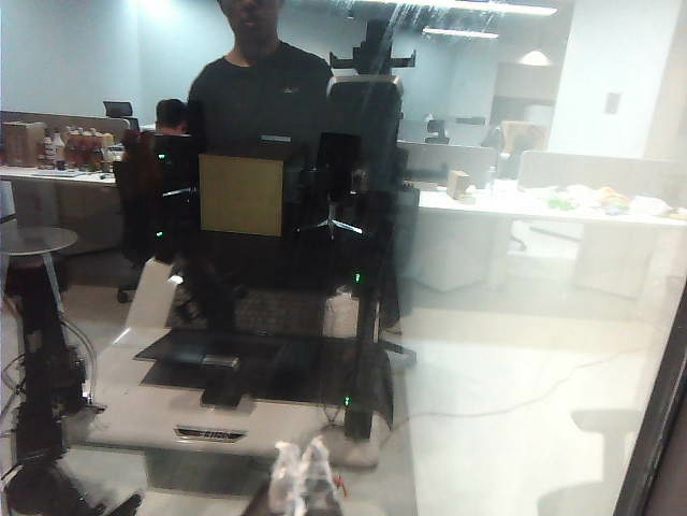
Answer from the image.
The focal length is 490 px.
Of point column 208, row 347 and point column 172, row 431, which sits deeper in the scene? Answer in a sentence. -> That's point column 208, row 347.
what is distance of point column 152, row 321 to the camera
Use cm. Round it. Tell me briefly. -> Looks like 137 cm.
Camera-to-point column 228, row 360 range? Use cm. Round it. Tell me briefly. -> About 106 cm.
In terms of depth, which comes first from the camera: point column 194, row 454 or point column 166, row 373? Answer in a sentence. -> Point column 194, row 454 is the nearer one.
how far is point column 152, row 321 from point column 228, row 360 in real life
Use cm. Round it. Tell me briefly. -> Around 42 cm.
In this picture, how far from the camera is point column 229, row 414? Use cm. Round it. Answer in a sentence. -> Point column 229, row 414 sits about 106 cm away.
